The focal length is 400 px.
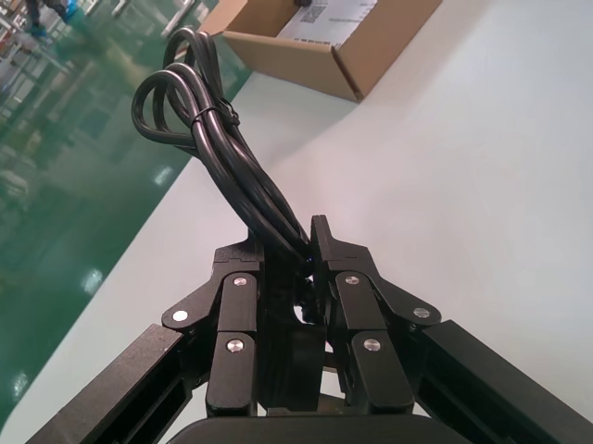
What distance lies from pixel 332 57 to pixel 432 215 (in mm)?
145

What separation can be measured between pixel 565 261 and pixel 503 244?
0.03 m

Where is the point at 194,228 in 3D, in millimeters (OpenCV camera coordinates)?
(-103, 7, 397)

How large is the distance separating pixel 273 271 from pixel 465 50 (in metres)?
0.26

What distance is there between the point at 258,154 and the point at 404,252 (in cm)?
19.2

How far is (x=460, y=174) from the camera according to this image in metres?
0.27

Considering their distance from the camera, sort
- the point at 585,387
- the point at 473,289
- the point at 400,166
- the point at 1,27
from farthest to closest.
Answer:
1. the point at 1,27
2. the point at 400,166
3. the point at 473,289
4. the point at 585,387

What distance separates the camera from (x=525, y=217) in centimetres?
23.0

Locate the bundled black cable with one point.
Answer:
[211,140]

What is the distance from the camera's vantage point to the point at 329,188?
32.2 centimetres

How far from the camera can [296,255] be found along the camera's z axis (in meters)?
0.14

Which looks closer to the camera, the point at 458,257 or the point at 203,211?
the point at 458,257

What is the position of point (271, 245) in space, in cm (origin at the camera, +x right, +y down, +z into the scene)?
(-0.9, 0.8, 14.2)

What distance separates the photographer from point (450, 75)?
0.31 m

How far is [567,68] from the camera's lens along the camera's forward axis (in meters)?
0.26

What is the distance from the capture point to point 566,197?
0.735 ft

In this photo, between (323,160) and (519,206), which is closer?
(519,206)

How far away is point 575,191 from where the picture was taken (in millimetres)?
223
